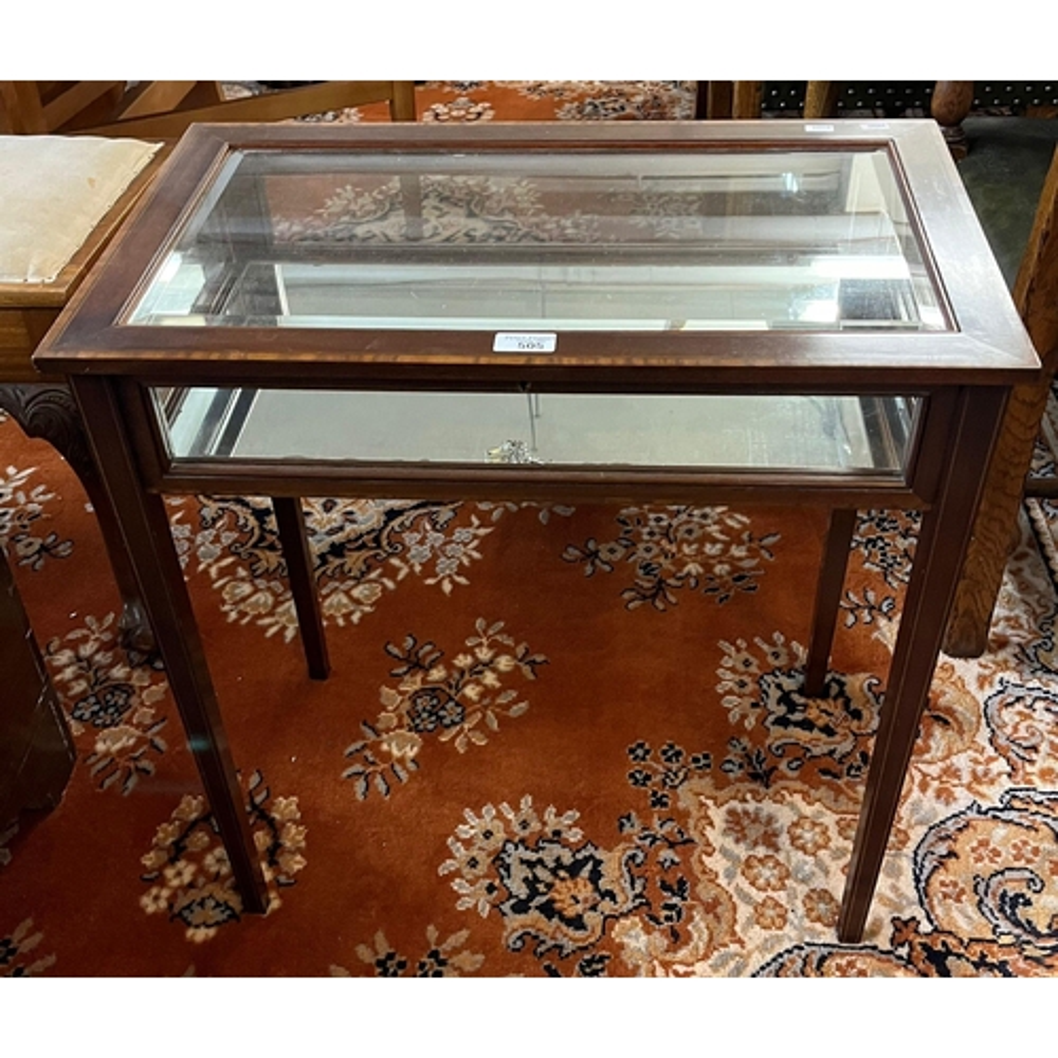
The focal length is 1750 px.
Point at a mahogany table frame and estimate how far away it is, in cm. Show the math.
Location: (587, 367)
Endpoints: (37, 358), (993, 417)
Apparent span = √((993 − 37)² + (417 − 358)²) = 958 px
True span ≈ 67.3 cm
Distance = focal length × true span ÷ apparent span = 1750 × 67.3 ÷ 958 = 122.9 cm
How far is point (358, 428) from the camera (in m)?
1.327
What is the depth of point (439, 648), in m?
1.849
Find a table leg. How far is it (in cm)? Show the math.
Location: (919, 644)
Endpoints: (843, 940), (982, 390)
Apparent span = √((982 − 843)² + (940 − 390)²) = 567 px
True span ≈ 42.0 cm
Distance = focal length × true span ÷ apparent span = 1750 × 42.0 ÷ 567 = 129.6 cm
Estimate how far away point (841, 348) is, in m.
1.182
